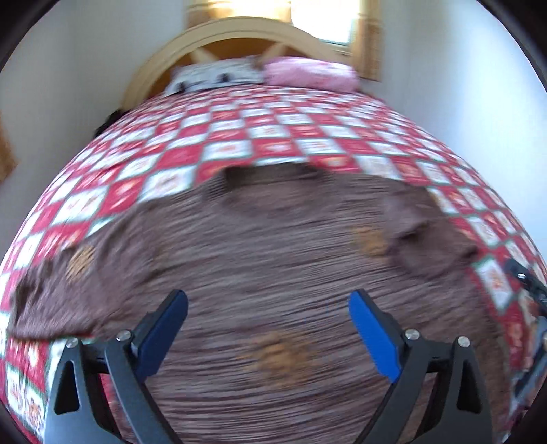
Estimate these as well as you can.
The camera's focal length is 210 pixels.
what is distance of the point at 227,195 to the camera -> 277 mm
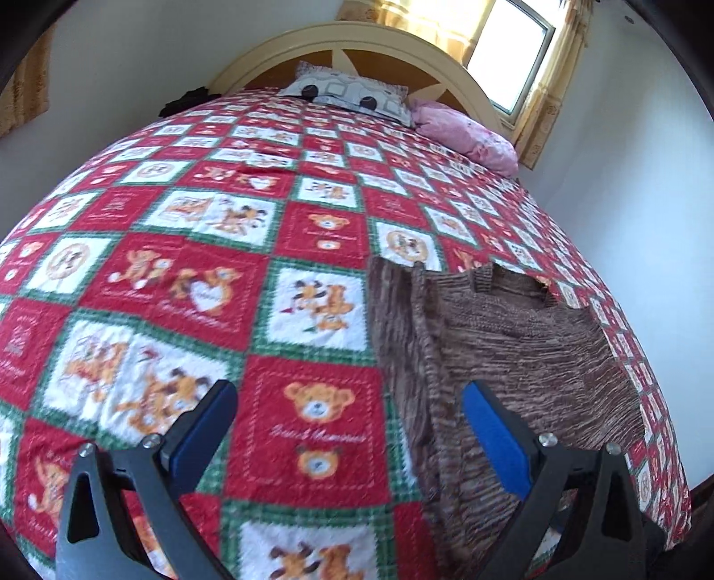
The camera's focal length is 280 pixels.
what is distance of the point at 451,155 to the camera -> 901 mm
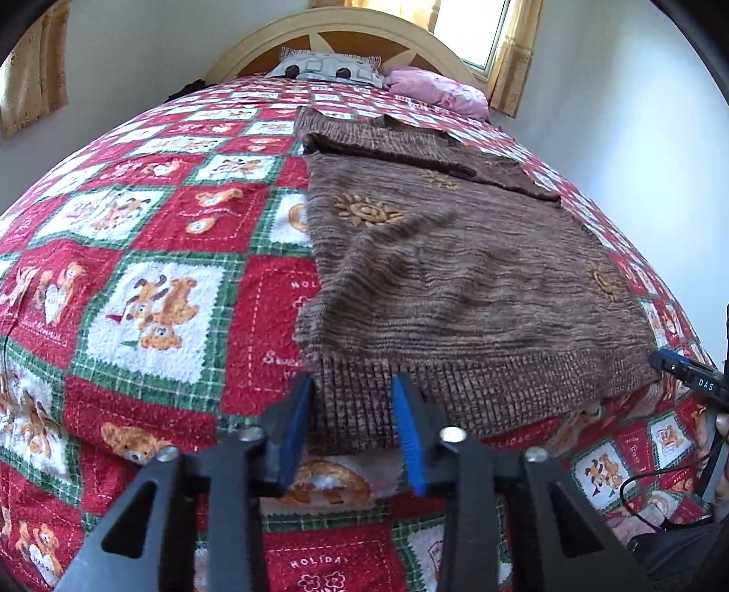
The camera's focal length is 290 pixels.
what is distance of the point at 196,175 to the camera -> 228 mm
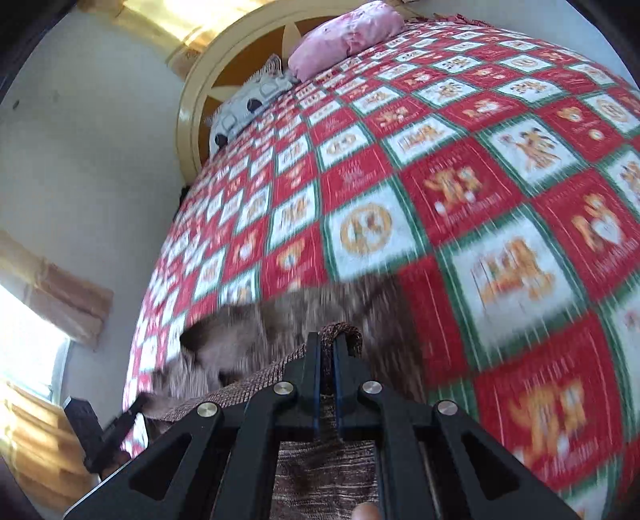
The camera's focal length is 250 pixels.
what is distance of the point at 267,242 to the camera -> 322 mm
